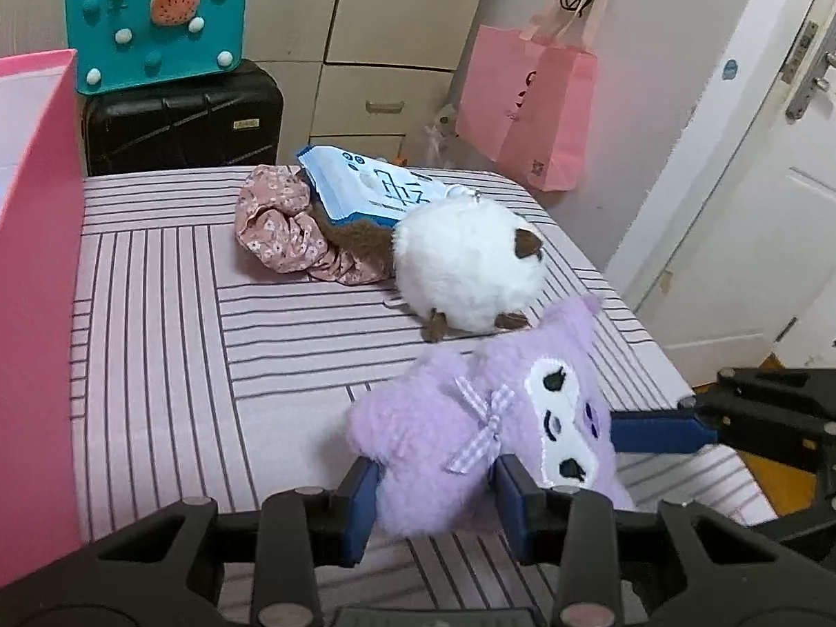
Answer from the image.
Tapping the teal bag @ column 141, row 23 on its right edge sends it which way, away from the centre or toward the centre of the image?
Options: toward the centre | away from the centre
away from the centre

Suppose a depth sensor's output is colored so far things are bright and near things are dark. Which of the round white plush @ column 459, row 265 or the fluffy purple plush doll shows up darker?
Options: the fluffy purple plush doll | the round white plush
the fluffy purple plush doll

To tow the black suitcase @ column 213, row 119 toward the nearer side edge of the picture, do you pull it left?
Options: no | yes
yes

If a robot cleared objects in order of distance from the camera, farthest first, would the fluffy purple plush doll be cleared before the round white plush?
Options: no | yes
no

